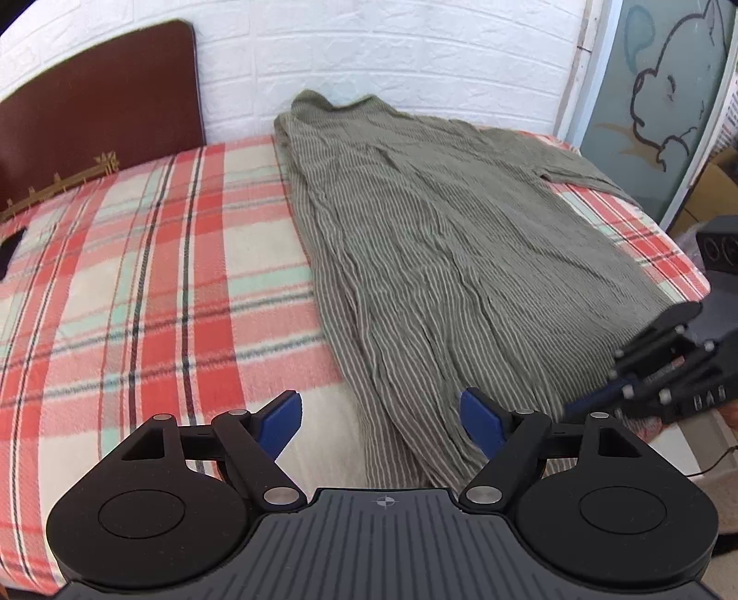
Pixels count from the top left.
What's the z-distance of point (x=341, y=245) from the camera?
approximately 0.311 m
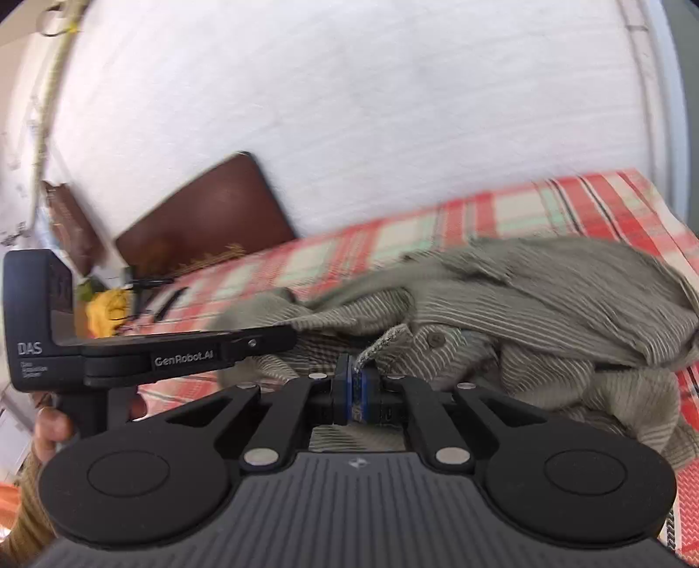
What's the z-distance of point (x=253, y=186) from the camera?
approximately 0.678 m
